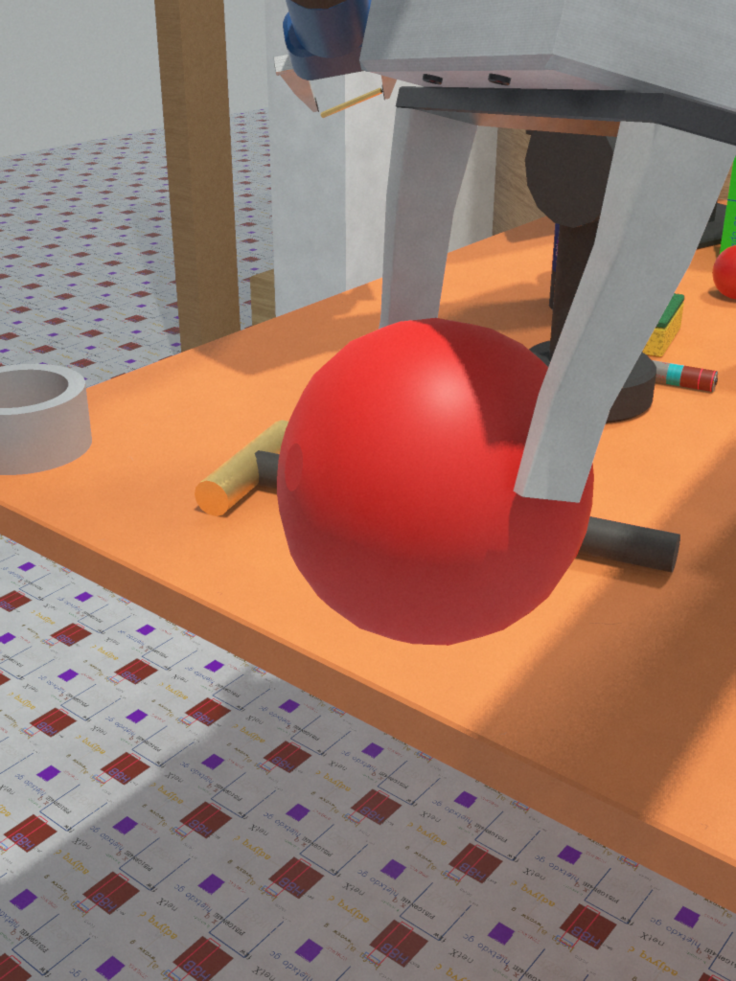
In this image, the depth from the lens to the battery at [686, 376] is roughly 985 millimetres.
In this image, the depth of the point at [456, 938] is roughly 1434 millimetres.
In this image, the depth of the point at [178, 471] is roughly 849 millimetres.
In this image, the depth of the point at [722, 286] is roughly 1197 millimetres.
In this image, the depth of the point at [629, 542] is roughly 719 millimetres.
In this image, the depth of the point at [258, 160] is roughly 5554 millimetres.
